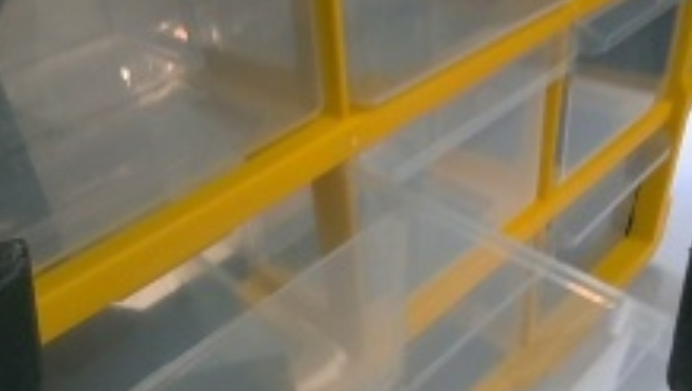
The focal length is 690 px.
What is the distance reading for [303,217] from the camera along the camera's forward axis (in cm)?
21.2

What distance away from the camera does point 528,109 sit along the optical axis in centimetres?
28.0

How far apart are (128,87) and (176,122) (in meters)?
0.016

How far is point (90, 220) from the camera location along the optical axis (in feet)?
0.500

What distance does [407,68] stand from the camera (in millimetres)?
208

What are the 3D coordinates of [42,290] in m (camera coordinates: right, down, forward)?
(-0.066, 0.021, 0.144)

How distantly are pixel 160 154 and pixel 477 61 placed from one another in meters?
0.117

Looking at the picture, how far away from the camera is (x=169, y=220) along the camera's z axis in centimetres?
16.3

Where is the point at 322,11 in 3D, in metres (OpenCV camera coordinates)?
(-0.007, -0.047, 0.179)

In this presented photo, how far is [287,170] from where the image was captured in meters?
0.185

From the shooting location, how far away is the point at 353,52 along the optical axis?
0.191 meters

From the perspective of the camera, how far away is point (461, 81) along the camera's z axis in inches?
8.98

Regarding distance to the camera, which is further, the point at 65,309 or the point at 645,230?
the point at 645,230

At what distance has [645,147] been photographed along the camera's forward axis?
1.247 ft

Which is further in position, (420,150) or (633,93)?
(633,93)

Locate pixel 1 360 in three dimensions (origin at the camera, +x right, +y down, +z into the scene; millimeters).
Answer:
(-41, 20, 79)

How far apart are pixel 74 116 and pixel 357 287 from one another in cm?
9.1

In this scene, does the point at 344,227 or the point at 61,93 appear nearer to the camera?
the point at 61,93

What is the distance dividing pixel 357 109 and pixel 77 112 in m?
0.085

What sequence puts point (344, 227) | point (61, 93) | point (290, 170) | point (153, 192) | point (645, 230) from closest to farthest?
point (61, 93) < point (153, 192) < point (290, 170) < point (344, 227) < point (645, 230)

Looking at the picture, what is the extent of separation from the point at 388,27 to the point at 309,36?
0.027 metres

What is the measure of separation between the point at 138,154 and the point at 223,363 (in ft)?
0.183

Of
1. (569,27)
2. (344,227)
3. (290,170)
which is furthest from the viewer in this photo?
(569,27)
